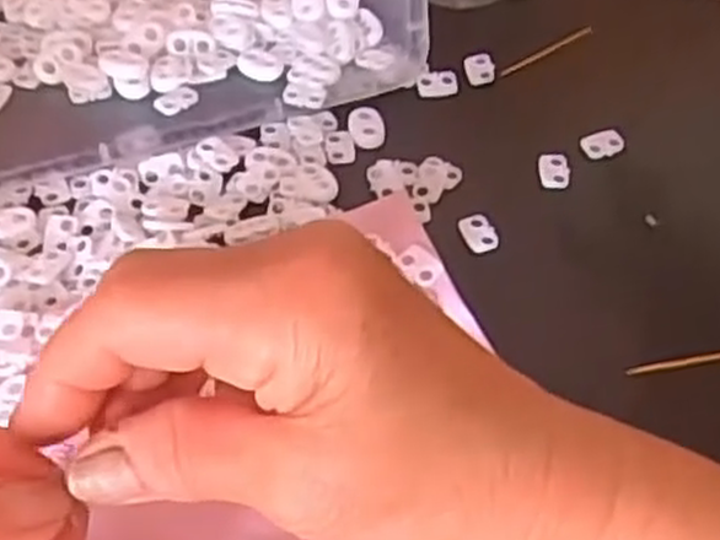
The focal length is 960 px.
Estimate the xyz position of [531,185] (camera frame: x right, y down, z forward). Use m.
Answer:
(0.074, -0.036, 0.412)

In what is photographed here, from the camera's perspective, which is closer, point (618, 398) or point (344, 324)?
point (344, 324)

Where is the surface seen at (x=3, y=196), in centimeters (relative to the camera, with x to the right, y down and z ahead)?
(-14.4, -2.9, 40.6)

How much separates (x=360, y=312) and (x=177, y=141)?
0.817ft

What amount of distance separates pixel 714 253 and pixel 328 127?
17.5 centimetres

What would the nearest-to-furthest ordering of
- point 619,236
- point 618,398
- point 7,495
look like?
point 7,495 < point 618,398 < point 619,236

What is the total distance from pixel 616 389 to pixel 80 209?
225 mm

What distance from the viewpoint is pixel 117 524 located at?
12.85 inches

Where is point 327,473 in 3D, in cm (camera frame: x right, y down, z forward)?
(-0.7, 4.2, 19.9)

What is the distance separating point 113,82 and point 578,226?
0.694 ft

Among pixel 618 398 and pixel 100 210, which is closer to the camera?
pixel 618 398

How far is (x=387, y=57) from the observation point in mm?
443

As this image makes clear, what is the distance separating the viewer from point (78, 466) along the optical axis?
22.9cm

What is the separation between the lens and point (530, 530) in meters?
0.210

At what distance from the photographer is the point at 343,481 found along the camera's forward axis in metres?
0.200

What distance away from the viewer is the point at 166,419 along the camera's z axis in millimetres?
225

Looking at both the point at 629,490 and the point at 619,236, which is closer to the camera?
the point at 629,490

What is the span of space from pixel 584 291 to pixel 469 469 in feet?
0.634

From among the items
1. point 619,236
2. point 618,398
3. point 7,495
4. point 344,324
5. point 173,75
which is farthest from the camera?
point 173,75

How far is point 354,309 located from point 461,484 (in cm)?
4.5

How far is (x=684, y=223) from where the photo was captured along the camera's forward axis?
40.1cm

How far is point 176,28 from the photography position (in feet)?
1.487

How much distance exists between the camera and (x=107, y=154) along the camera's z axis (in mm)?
417
